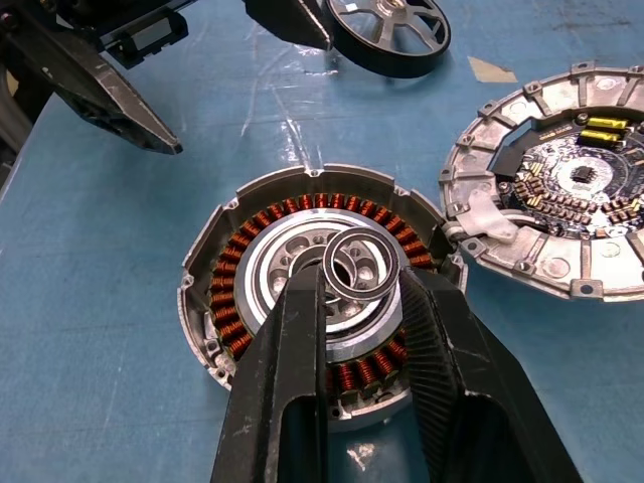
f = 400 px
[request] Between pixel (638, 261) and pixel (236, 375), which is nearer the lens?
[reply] pixel (236, 375)
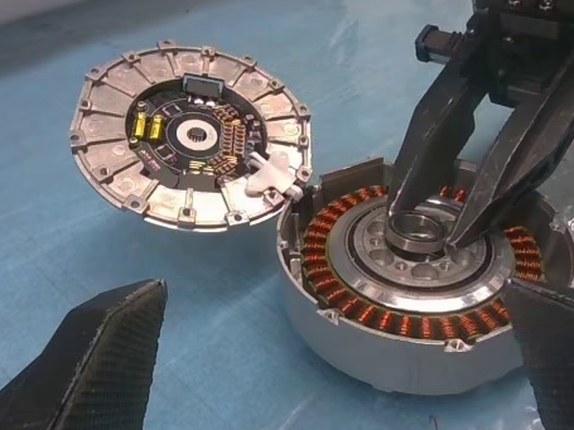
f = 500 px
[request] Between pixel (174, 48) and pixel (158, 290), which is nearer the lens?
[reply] pixel (158, 290)
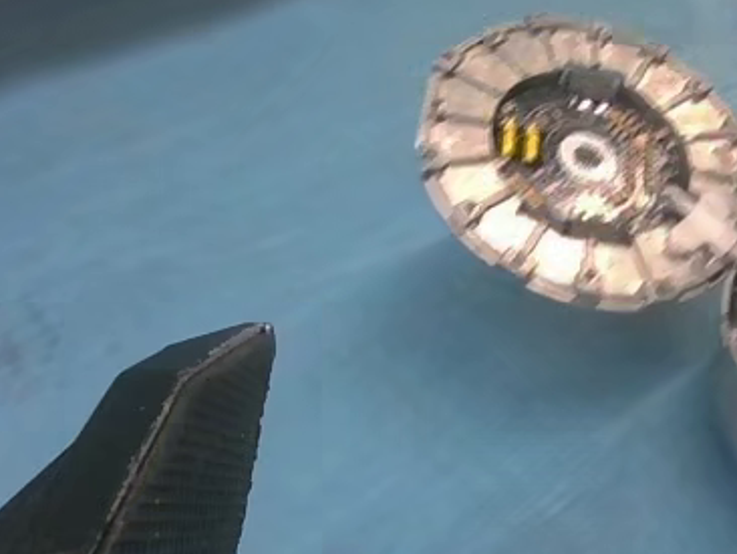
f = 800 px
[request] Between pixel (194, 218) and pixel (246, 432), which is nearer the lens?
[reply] pixel (246, 432)
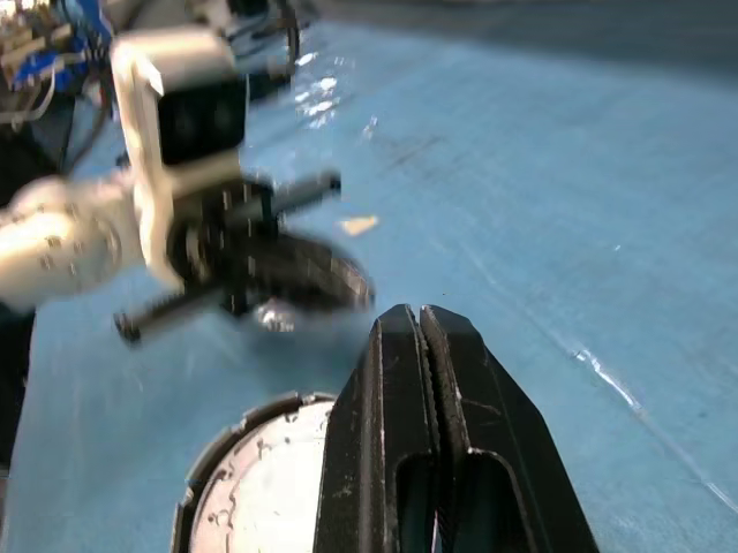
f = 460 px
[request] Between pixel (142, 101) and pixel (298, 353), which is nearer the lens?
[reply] pixel (142, 101)
